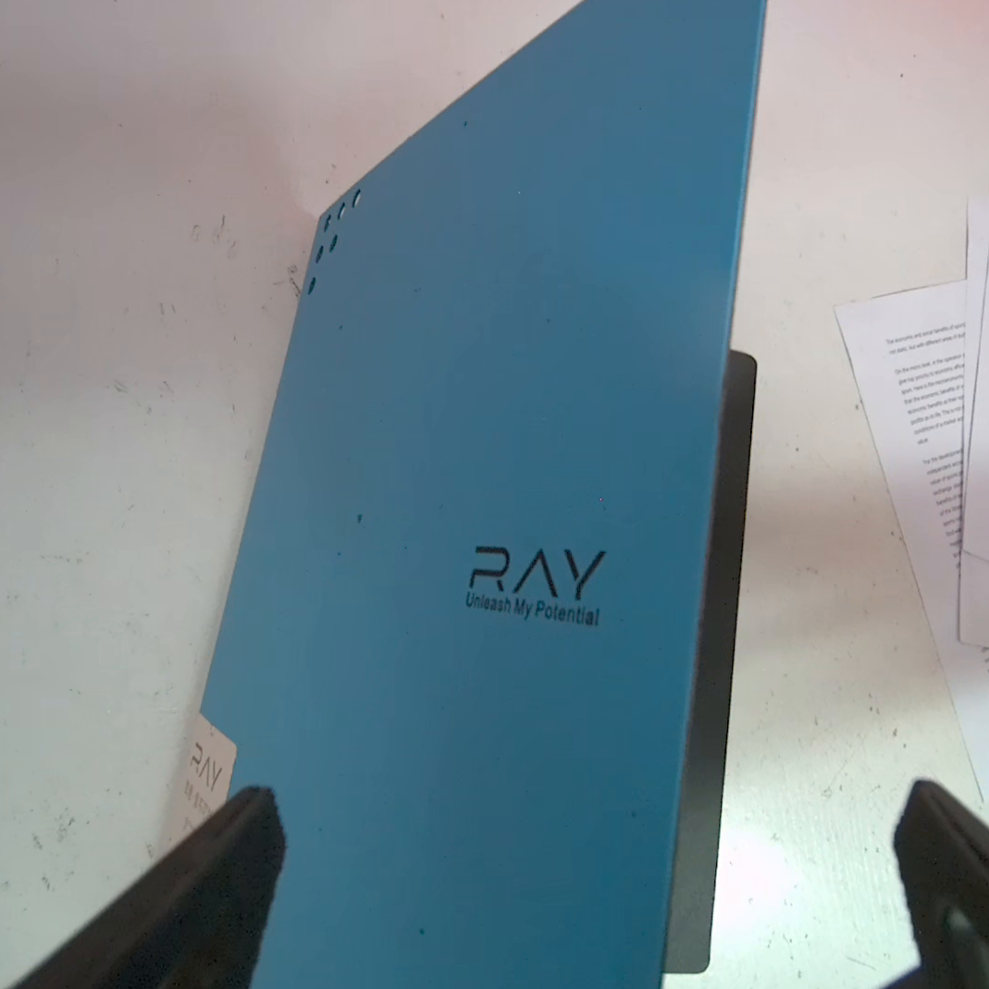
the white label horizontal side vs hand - left
